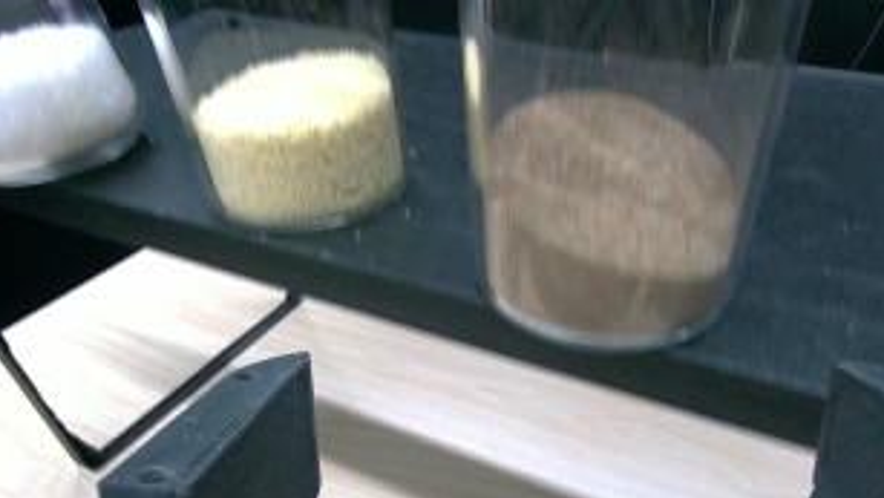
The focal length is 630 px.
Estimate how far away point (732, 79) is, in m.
0.10
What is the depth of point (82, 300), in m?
0.53
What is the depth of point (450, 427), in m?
0.41
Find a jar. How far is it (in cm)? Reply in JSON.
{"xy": [626, 93], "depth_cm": 9.8}
